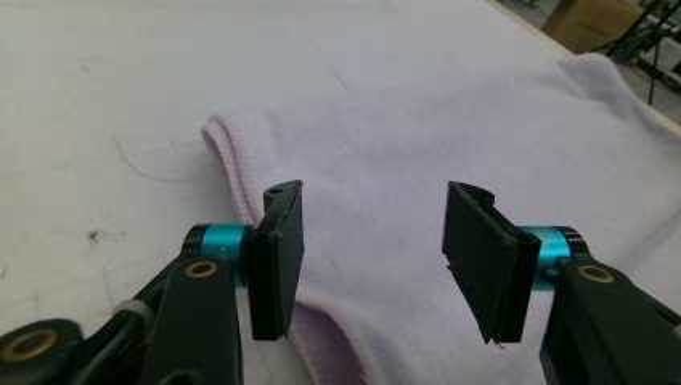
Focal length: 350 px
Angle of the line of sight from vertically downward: 43°
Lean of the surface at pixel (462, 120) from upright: 85°
